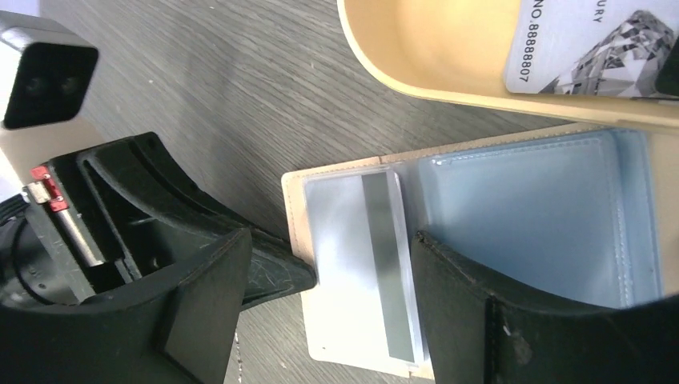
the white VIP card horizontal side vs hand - Right
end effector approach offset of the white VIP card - 20 millimetres
